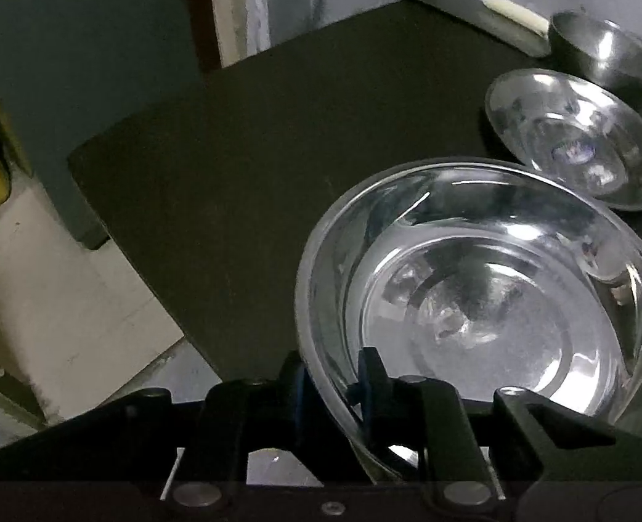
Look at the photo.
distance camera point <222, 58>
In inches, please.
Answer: 28.2 inches
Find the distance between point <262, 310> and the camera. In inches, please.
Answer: 9.3 inches
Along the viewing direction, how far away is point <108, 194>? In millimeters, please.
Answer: 289 millimeters
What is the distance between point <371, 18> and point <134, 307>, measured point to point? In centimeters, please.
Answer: 90.5 centimeters
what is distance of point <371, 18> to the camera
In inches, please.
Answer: 17.3 inches
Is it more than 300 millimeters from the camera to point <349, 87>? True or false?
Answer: true
